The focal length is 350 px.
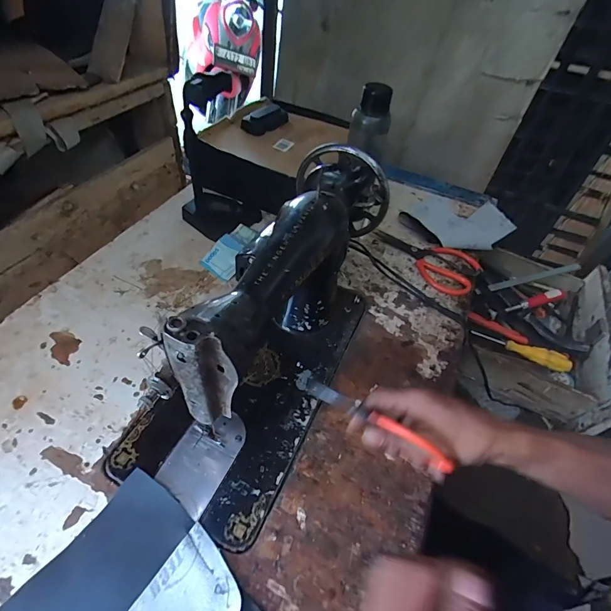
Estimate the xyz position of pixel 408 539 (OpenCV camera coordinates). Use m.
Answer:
(0.102, 0.231, 0.345)

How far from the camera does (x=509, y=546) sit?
48.0 centimetres

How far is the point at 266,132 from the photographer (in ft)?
2.370

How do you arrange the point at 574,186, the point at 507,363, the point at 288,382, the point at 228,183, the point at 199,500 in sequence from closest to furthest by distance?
1. the point at 199,500
2. the point at 288,382
3. the point at 507,363
4. the point at 228,183
5. the point at 574,186

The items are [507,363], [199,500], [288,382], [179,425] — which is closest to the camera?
[199,500]

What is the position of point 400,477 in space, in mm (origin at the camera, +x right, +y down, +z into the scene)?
(105, 190, 386)

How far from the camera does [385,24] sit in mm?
756

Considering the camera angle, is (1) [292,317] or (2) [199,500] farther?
(1) [292,317]

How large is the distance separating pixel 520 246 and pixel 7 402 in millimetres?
1791

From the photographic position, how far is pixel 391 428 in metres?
0.332

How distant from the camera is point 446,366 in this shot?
0.492 meters

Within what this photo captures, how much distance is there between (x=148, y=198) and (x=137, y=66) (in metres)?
0.273

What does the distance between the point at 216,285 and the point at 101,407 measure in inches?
8.97

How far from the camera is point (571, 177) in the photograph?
1429 mm

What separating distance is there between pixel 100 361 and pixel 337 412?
305mm

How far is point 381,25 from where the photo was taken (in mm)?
759

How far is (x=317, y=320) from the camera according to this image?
0.499 meters

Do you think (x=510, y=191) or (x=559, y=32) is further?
(x=510, y=191)

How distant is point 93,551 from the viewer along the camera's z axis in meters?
0.320

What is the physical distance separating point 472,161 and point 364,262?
20.00 inches

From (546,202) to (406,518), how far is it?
4.989 feet

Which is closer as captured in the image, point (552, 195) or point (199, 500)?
point (199, 500)

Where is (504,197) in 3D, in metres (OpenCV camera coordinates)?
(0.830, -0.450, 1.466)
